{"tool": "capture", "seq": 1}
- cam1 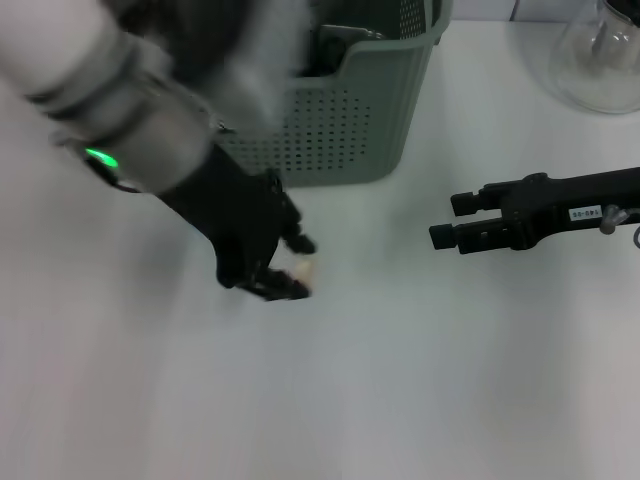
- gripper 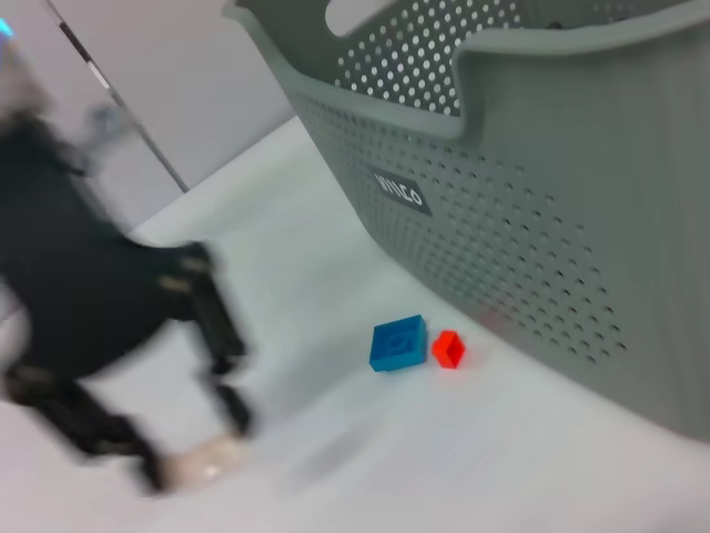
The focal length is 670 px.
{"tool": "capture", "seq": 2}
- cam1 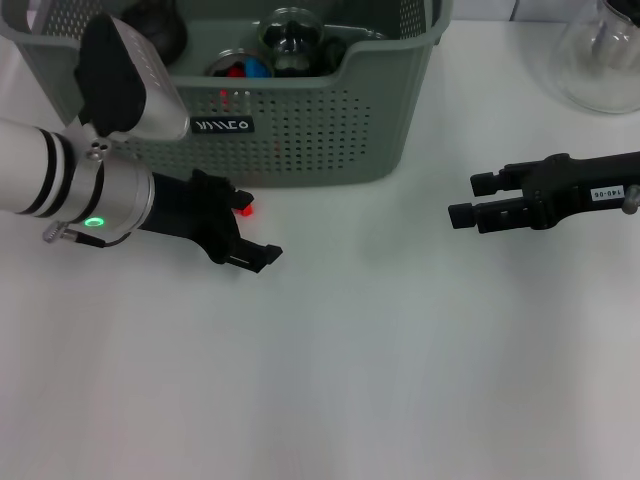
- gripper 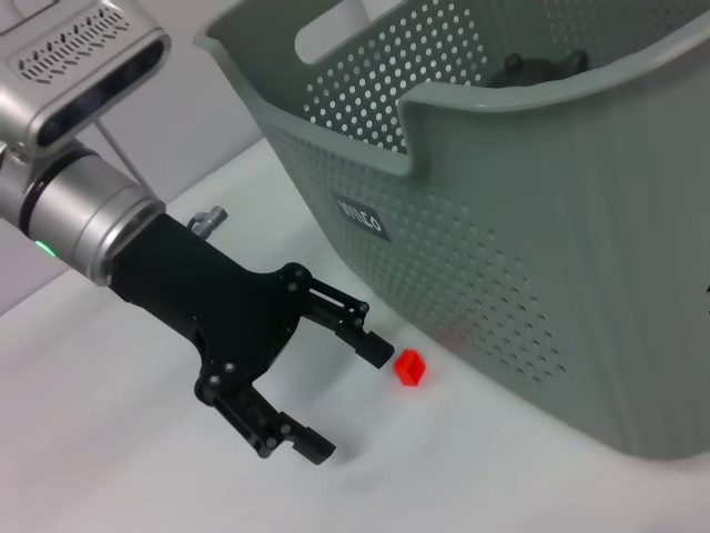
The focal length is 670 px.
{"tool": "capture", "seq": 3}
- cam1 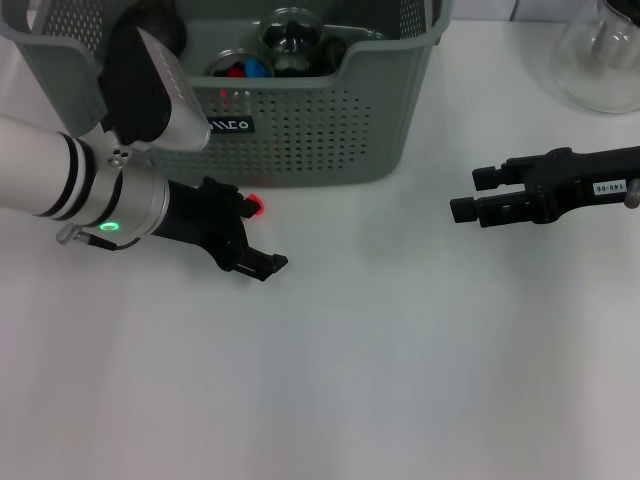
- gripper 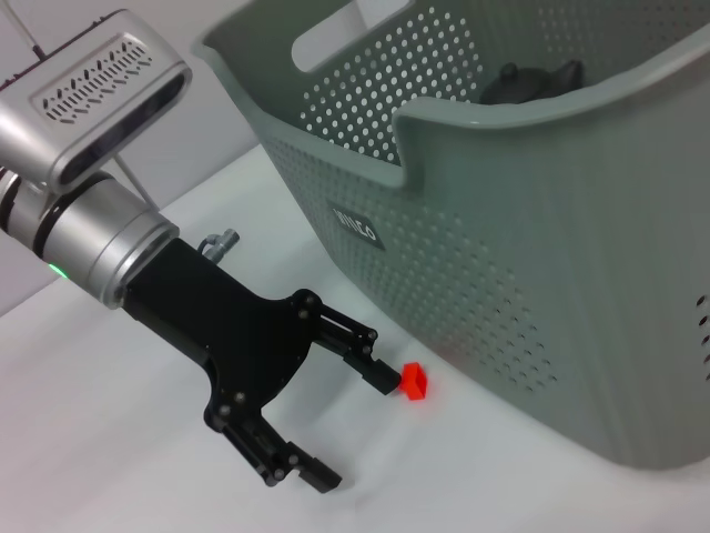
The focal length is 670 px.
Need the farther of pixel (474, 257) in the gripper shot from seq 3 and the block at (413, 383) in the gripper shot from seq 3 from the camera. block at (413, 383) in the gripper shot from seq 3
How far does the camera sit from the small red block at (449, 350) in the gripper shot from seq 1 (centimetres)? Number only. 37.2
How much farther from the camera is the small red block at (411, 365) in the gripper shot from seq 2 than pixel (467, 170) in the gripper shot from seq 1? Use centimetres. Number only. 12.4
